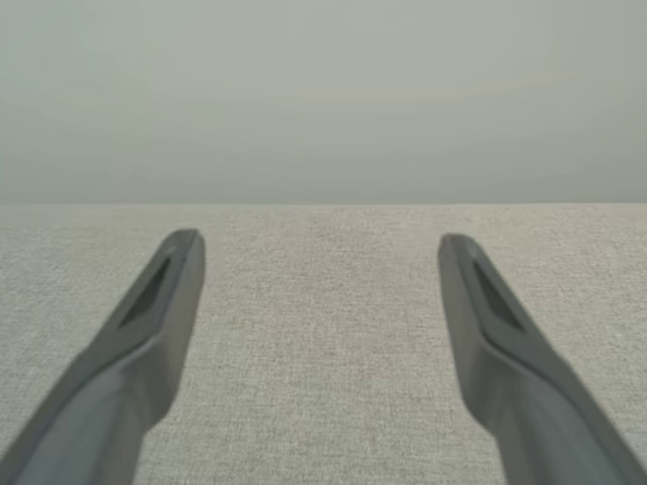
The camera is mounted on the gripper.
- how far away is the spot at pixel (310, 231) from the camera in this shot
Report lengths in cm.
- 39.0 centimetres
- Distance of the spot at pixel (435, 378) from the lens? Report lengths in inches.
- 11.2 inches
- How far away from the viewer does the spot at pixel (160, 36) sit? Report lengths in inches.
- 21.9 inches
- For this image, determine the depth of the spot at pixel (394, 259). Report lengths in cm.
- 36.3 centimetres
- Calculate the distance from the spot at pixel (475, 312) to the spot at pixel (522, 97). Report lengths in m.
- 0.499 metres
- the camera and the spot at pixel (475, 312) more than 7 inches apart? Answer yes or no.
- no
